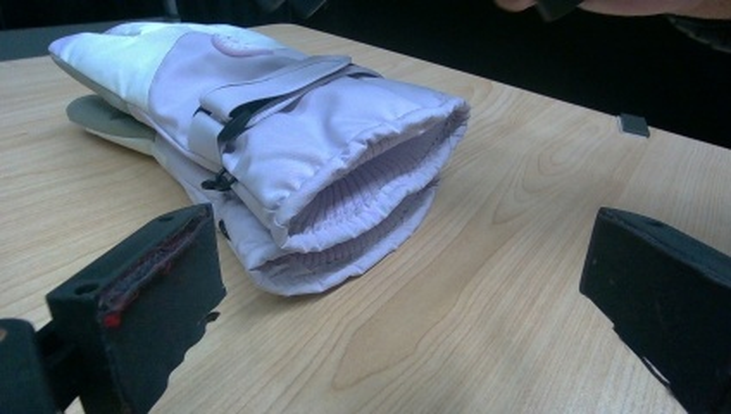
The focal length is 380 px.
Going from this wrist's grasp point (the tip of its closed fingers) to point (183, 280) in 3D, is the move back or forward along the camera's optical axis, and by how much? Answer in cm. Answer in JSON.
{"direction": "back", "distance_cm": 4.2}

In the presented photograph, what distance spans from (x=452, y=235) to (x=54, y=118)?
0.304m

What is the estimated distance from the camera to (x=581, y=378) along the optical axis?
139 millimetres

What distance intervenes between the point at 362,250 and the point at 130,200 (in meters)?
0.135

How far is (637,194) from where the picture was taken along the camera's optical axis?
0.248m

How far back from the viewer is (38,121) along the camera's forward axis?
273 millimetres

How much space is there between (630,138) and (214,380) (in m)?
0.355

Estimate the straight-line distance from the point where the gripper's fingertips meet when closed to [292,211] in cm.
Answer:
4.0

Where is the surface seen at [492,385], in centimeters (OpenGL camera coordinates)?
(4.6, -6.4, -13.4)

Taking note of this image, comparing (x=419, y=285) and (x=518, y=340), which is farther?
(x=419, y=285)

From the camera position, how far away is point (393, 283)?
0.559ft

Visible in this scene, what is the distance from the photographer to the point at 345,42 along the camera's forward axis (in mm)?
520

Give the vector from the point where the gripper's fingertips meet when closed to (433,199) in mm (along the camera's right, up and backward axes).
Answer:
(31, 12, -113)

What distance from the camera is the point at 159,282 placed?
6.4 centimetres

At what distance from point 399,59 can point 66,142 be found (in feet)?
1.160

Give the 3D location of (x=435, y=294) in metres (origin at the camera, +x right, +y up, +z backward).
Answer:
(0.031, -0.039, -0.167)

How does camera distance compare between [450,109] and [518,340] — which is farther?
[450,109]

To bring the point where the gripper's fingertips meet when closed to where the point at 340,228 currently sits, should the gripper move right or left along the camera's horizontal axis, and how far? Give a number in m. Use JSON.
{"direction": "left", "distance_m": 0.020}

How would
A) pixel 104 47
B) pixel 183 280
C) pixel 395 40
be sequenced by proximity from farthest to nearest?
pixel 395 40 > pixel 104 47 > pixel 183 280

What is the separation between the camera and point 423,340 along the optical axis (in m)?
0.148

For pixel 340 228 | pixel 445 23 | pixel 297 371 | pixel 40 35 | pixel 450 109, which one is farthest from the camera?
pixel 40 35

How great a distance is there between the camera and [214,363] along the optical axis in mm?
134

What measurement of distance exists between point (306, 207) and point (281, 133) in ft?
0.106

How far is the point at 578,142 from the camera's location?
1.001ft

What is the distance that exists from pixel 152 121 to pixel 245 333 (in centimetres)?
11.8

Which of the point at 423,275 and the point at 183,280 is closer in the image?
the point at 183,280

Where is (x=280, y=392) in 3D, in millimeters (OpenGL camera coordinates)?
(-29, -63, -127)
